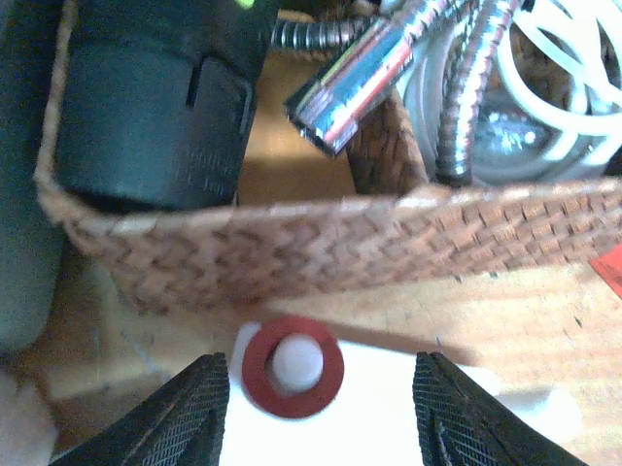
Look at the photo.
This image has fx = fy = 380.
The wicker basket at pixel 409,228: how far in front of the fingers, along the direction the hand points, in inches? Around 1.8 inches.
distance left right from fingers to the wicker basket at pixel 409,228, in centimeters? Right 3.0 centimeters.
